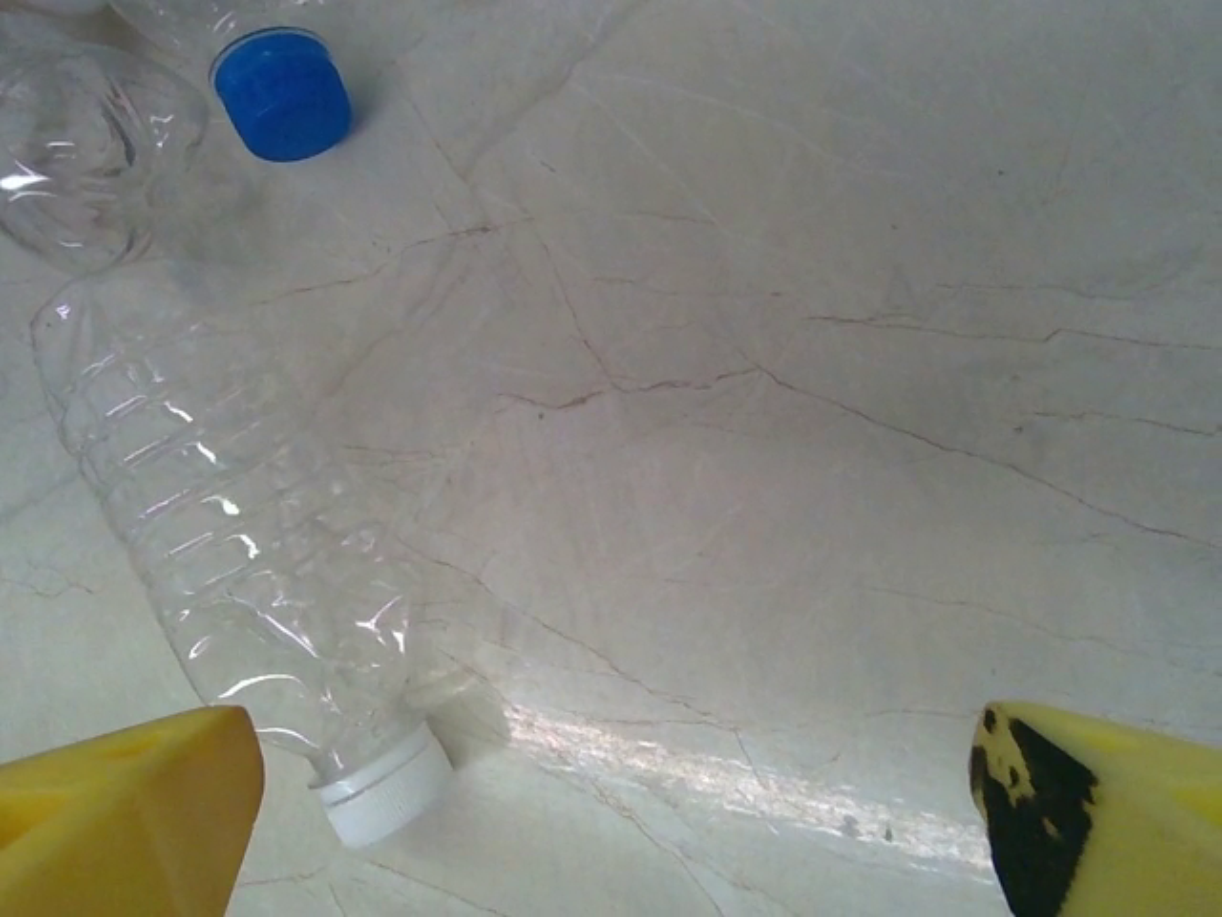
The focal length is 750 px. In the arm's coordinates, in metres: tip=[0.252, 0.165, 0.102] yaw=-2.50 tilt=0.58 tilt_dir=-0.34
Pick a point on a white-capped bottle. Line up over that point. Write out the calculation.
White-capped bottle: pixel (251, 553)
Going straight down, the gripper lands at: (743, 613)
Error right in the image ≈ -0.112 m
Error up in the image ≈ 0.015 m
Image right, in the arm's axes = (cos(yaw), sin(yaw)) = (cos(-2.50), sin(-2.50)) = (-0.801, -0.598)
Image up, in the arm's axes = (-sin(yaw), cos(yaw)) = (0.598, -0.801)
Move = error right * image right + error up * image up = -0.112 * (-0.801, -0.598) + 0.015 * (0.598, -0.801) = (0.099, 0.055) m
Target = tip + move = (0.252, 0.165) + (0.099, 0.055) = (0.351, 0.220) m
Distance to move = sqrt(0.099^2 + 0.055^2) = 0.113 m
Lined up before moving (within 0.02 m)? 0.113 >= 0.02, so no
